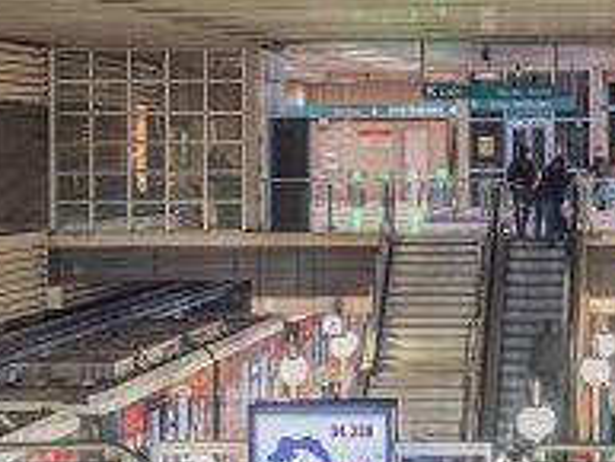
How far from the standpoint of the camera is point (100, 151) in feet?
91.9

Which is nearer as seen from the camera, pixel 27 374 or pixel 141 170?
pixel 27 374

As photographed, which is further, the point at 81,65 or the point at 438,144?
the point at 438,144

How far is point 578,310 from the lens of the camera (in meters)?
25.3

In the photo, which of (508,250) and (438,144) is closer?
(508,250)

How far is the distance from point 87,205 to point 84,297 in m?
1.66

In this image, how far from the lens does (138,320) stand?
2747cm

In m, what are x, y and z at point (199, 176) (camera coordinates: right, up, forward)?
(-1.53, 0.77, 28.54)

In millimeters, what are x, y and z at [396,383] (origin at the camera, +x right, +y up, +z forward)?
(1037, -1777, 23237)

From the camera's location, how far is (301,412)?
14.0 metres

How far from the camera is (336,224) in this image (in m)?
28.1

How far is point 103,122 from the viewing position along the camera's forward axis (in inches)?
1106

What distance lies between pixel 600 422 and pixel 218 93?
23.5 ft

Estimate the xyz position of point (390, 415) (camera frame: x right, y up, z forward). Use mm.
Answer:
(572, -1276, 13813)

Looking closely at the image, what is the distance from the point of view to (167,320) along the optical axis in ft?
84.4

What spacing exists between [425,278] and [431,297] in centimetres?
51

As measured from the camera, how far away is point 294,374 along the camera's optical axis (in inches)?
860

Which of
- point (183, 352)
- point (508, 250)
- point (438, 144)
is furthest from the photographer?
point (438, 144)

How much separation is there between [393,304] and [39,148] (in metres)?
5.31

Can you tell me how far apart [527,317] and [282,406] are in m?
11.9

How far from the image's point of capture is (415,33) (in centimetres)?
2500

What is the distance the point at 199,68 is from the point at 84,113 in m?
1.97

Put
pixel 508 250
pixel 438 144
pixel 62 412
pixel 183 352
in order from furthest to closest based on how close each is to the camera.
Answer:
pixel 438 144, pixel 508 250, pixel 183 352, pixel 62 412
